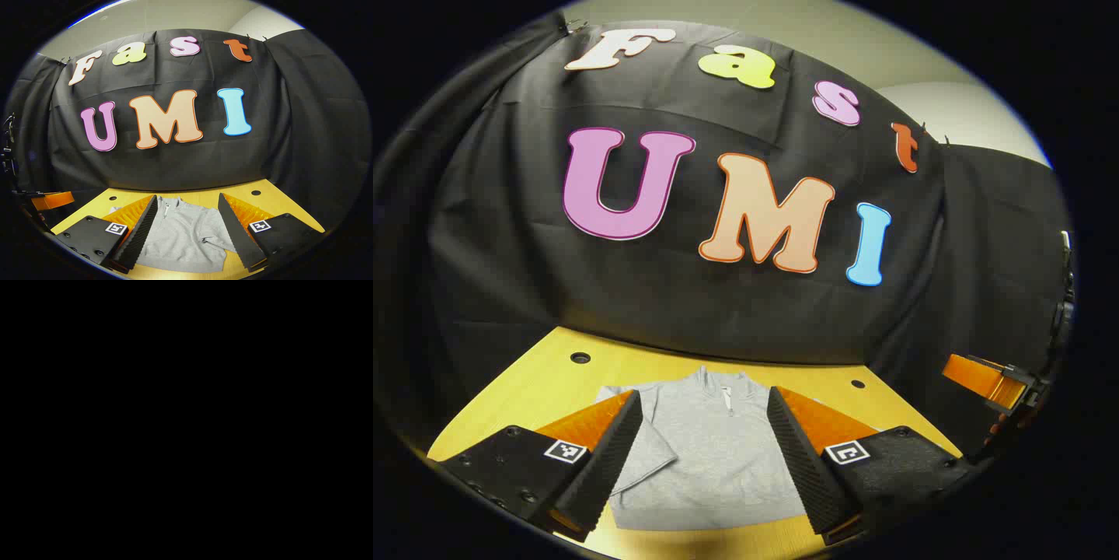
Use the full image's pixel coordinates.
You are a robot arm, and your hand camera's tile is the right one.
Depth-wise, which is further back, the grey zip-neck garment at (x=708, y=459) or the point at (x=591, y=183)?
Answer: the point at (x=591, y=183)
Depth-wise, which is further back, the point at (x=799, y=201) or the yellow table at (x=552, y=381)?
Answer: the point at (x=799, y=201)
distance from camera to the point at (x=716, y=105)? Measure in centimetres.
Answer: about 49.5 centimetres
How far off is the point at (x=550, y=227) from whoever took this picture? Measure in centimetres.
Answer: about 47.1 centimetres
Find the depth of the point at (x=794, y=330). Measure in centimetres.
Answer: about 70.5 centimetres
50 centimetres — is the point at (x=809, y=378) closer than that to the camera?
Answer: no
